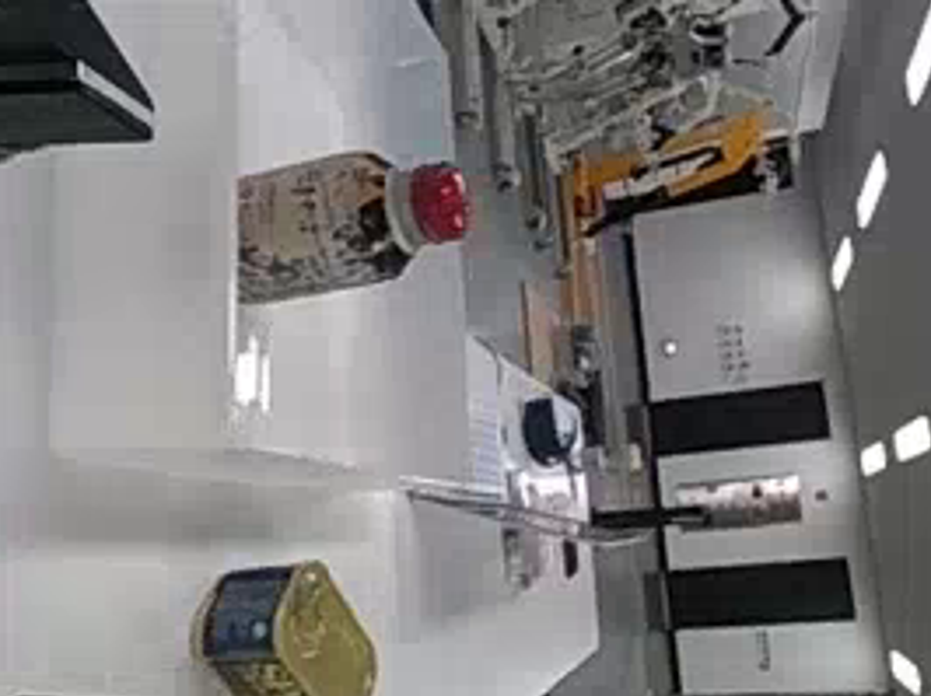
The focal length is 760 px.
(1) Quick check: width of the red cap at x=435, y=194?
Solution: roughly 2.7 centimeters
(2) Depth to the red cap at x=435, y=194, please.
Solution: roughly 36.1 centimeters
